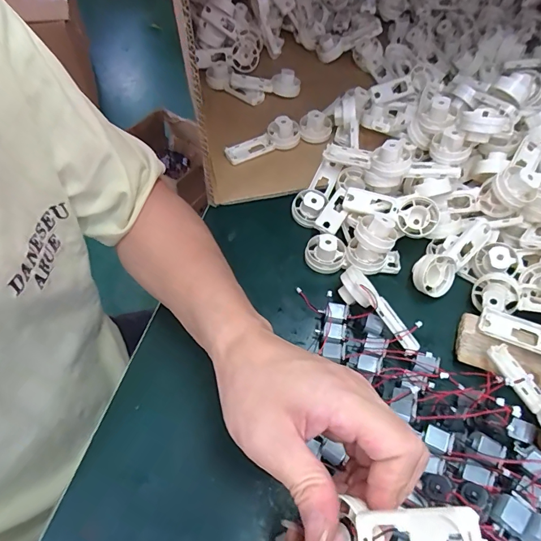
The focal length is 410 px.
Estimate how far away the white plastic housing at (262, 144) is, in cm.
48.2
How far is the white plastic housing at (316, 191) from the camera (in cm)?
44.8
